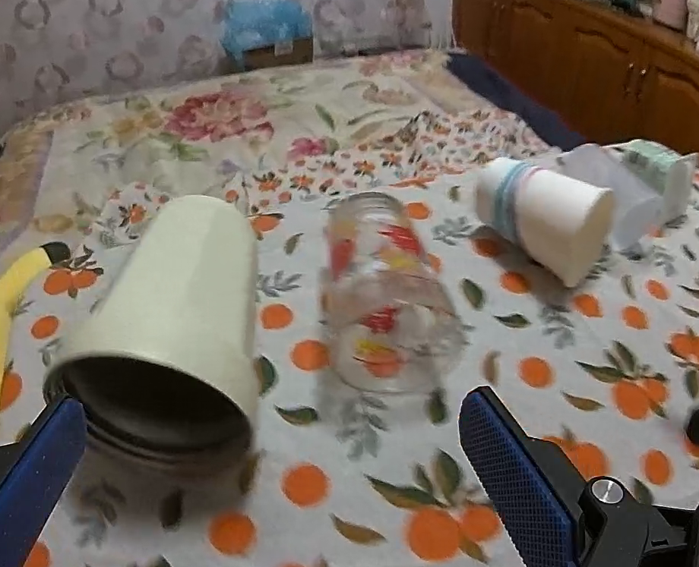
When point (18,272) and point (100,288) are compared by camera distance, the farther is point (18,272).
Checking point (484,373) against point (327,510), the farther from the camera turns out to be point (484,373).
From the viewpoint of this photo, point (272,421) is 227 mm away.
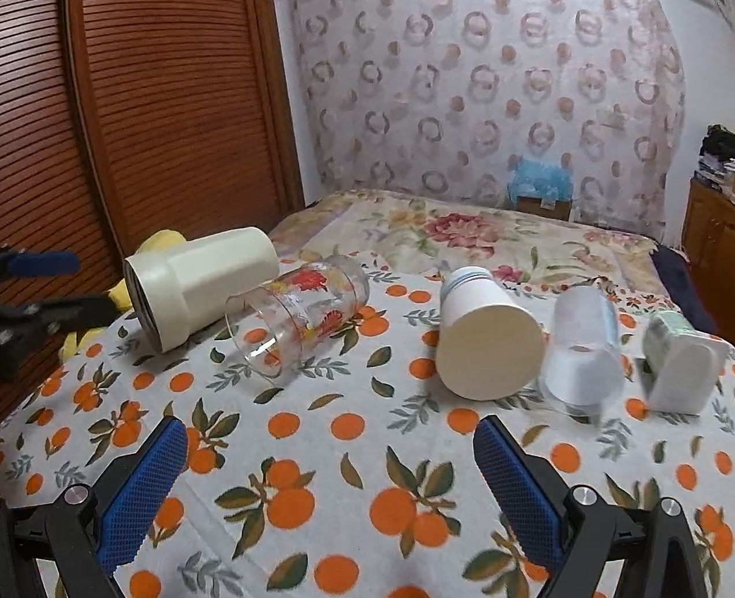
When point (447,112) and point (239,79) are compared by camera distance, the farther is point (447,112).
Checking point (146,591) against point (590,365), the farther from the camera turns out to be point (590,365).
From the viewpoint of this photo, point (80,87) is 500 mm away.
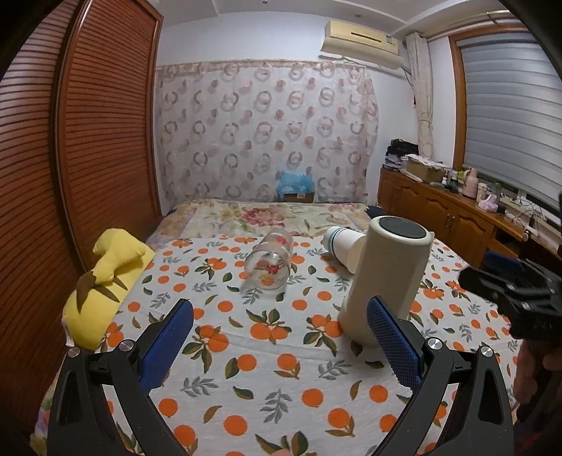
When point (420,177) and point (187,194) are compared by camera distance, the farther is point (187,194).
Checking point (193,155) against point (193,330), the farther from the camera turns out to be point (193,155).
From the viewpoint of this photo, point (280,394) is 167 mm away.
